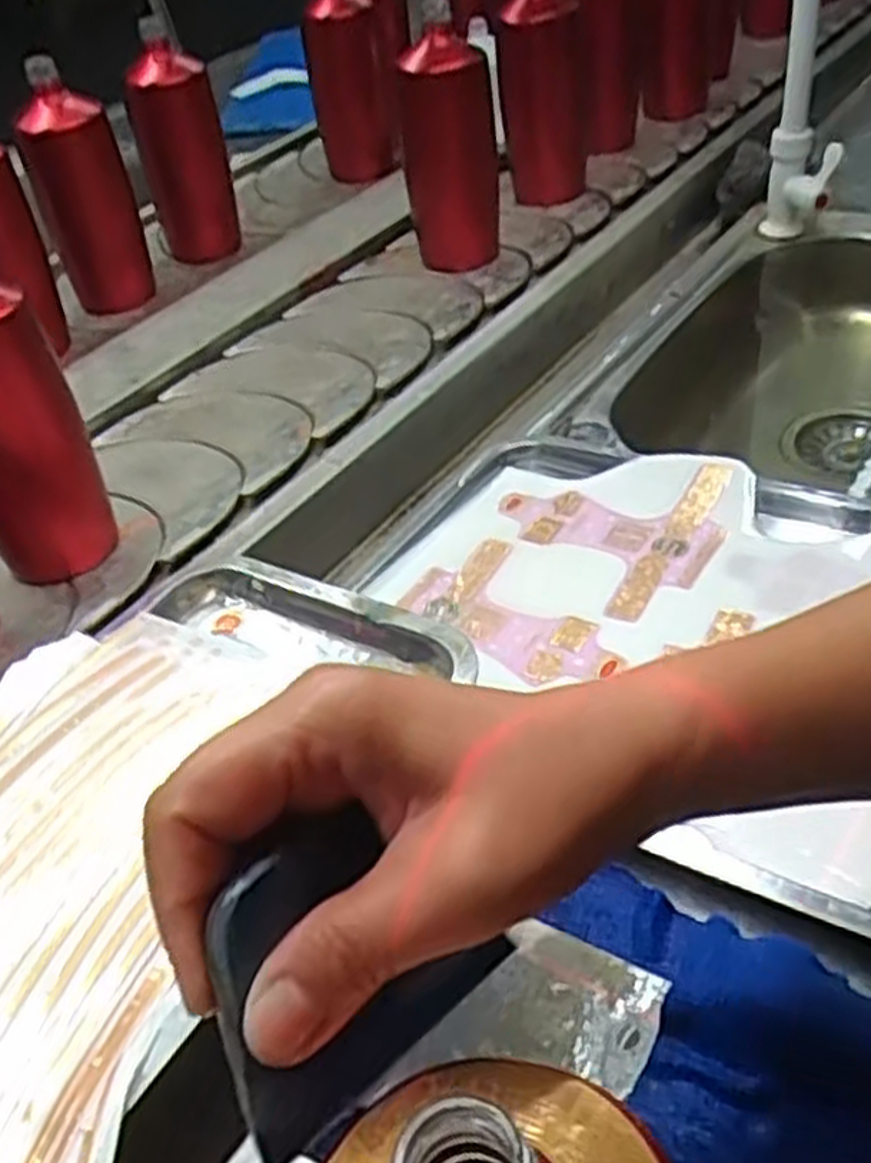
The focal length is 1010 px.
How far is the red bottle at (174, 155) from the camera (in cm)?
100.9
